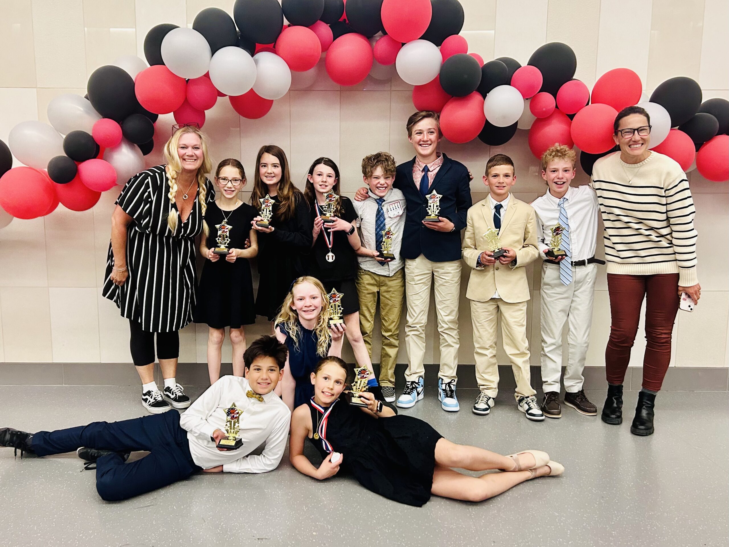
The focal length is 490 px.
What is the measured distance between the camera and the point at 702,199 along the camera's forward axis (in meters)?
3.65

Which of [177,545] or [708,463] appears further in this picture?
[708,463]

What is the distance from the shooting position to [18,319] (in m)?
3.75

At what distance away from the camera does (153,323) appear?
10.5 feet

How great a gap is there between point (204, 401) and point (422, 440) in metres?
1.12

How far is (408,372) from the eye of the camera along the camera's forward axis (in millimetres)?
3480

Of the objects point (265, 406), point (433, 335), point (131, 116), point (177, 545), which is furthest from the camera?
point (433, 335)

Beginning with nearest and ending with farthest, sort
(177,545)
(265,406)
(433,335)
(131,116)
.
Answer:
1. (177,545)
2. (265,406)
3. (131,116)
4. (433,335)

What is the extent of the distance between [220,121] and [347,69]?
3.46 ft

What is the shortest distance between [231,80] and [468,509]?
2.66m

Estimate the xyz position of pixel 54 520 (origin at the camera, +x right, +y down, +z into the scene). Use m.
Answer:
(-1.36, 1.08, 2.14)

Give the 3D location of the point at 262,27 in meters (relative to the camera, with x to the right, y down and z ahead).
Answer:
(-0.62, -1.50, 2.97)

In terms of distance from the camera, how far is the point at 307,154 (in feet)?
11.9

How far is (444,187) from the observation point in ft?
10.7

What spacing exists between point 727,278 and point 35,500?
464cm

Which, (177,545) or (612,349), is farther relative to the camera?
(612,349)

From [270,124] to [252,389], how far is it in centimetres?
203

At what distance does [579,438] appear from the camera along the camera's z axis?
2928mm

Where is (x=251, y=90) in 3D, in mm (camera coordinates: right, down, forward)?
(-755, -1221, 3266)

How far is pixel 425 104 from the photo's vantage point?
335 cm

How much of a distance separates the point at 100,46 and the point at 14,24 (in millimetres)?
617

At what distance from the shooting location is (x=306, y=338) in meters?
2.89

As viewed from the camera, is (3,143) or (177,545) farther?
(3,143)
